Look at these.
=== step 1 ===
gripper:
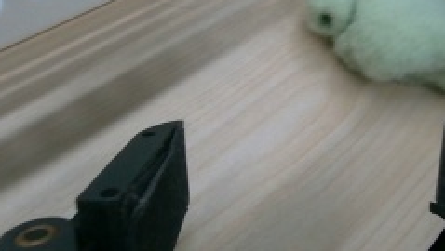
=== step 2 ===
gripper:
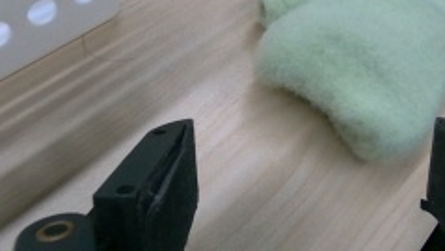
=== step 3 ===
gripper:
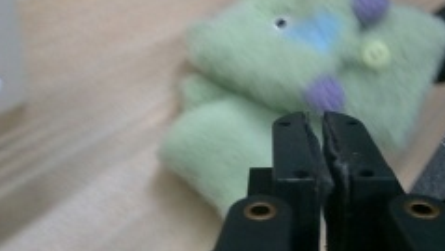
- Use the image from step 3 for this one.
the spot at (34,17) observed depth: 19.5 centimetres
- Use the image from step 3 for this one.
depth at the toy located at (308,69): 13.9 centimetres
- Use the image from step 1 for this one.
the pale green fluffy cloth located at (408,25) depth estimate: 13.6 centimetres
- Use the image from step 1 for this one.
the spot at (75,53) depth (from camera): 14.5 centimetres
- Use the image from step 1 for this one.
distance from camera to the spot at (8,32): 13.6 centimetres
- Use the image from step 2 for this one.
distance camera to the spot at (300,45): 13.7 centimetres
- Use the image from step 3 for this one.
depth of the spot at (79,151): 16.5 centimetres
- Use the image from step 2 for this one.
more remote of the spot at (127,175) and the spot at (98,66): The spot at (98,66)
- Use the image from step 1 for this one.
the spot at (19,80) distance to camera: 13.8 centimetres
